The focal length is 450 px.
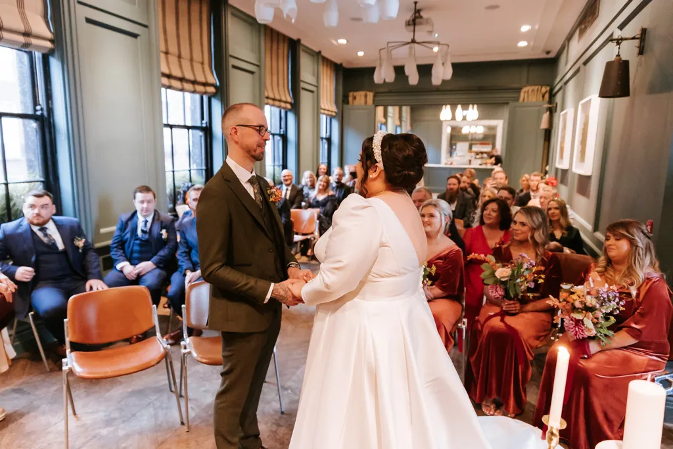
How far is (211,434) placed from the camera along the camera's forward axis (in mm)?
2623

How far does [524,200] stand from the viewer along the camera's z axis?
649cm

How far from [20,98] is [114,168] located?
92 centimetres

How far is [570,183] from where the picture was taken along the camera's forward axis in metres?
6.67

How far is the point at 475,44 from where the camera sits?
8.73 meters

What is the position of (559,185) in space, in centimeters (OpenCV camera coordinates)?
(401, -70, 812)

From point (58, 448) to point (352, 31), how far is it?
23.8 feet

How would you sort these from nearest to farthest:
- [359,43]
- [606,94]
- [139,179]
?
[606,94]
[139,179]
[359,43]

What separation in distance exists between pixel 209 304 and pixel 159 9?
14.4 ft

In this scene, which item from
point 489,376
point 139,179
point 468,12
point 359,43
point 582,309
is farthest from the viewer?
point 359,43

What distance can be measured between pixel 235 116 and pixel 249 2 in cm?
498

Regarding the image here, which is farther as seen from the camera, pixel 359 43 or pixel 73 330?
pixel 359 43

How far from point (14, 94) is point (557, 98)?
8.86 m

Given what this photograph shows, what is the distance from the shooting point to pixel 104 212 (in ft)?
14.1

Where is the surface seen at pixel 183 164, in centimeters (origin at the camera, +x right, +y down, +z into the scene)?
(-200, -79, 588)

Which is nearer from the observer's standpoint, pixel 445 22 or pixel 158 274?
pixel 158 274

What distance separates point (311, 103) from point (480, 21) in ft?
11.7

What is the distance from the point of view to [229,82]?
630 cm

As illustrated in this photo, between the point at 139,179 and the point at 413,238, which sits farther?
the point at 139,179

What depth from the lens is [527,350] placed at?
2.82 metres

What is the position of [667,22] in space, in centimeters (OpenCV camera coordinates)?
(214, -131, 292)

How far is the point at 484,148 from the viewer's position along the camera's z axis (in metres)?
15.9

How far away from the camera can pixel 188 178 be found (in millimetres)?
6008
